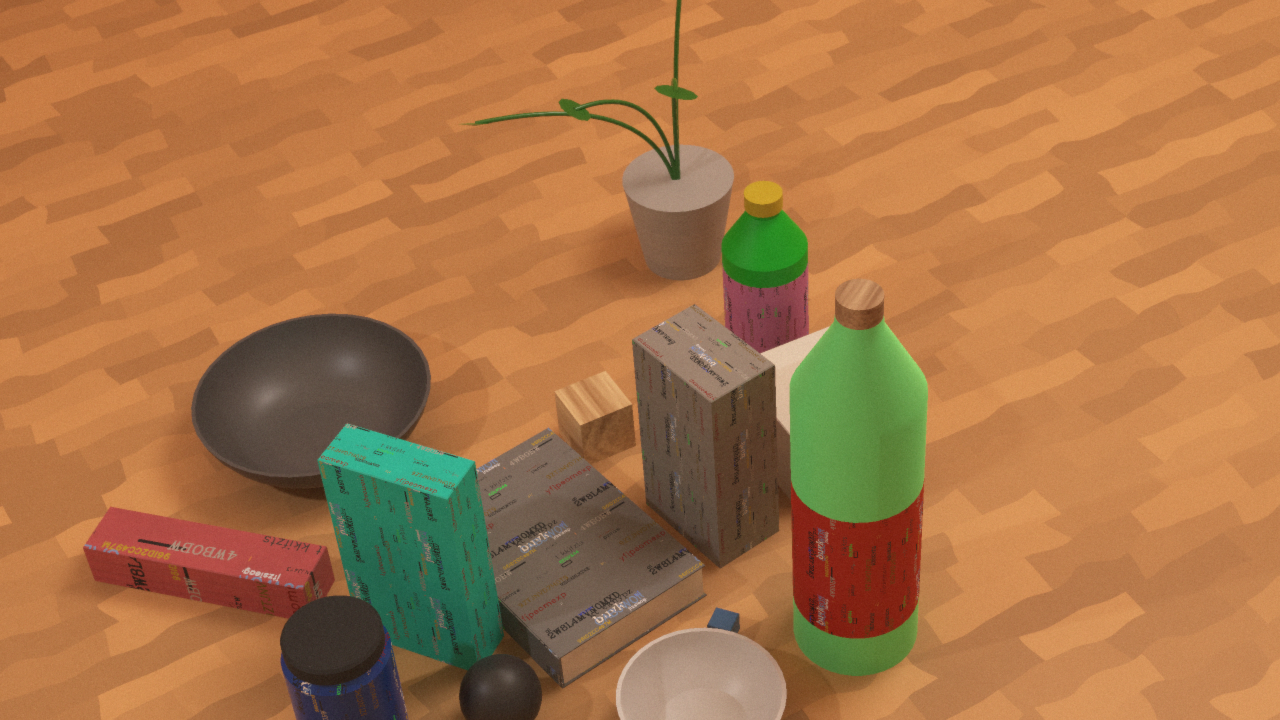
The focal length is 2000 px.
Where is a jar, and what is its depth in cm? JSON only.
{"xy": [340, 662], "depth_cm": 128.2}
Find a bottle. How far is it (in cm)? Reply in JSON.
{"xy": [857, 489], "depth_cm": 127.0}
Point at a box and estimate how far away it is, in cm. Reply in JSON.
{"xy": [208, 563], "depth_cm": 146.0}
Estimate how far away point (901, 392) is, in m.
1.24
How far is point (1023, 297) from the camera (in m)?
1.68
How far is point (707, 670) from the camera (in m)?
1.39
